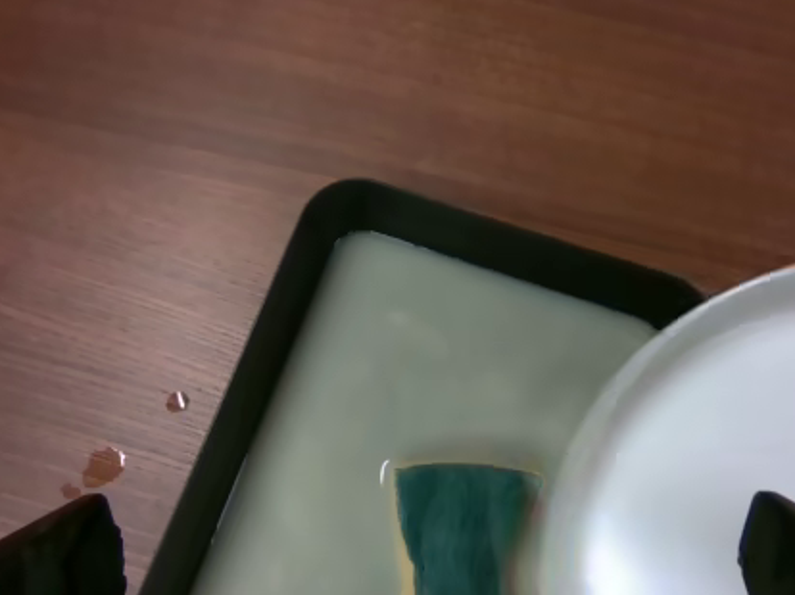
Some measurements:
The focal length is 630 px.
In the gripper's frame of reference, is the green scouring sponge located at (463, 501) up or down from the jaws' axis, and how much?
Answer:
Shift 105 millimetres down.
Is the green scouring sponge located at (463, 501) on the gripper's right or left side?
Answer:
The green scouring sponge located at (463, 501)? right.
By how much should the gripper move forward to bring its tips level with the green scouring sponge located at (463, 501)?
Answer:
That'd be 117 millimetres.
